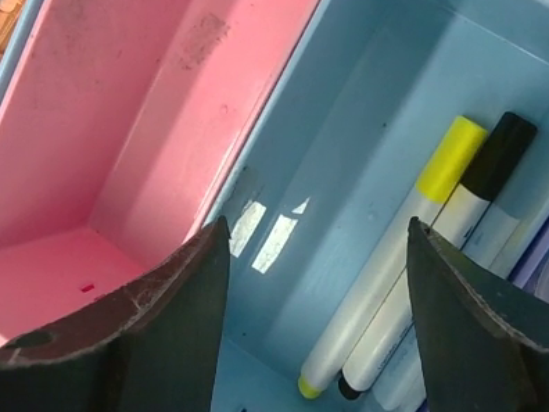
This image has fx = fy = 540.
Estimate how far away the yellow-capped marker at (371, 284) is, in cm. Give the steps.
Real size ≈ 12.1 cm
Opposite edges: (303, 396), (473, 122)
Apparent size = sqrt((473 - 303)^2 + (396 - 122)^2) = 322 px
Depth = focal length * real size / apparent size = 540 * 12.1 / 322 = 20.3 cm
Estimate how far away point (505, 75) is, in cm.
18.9
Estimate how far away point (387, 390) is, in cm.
20.0
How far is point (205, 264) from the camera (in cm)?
11.8
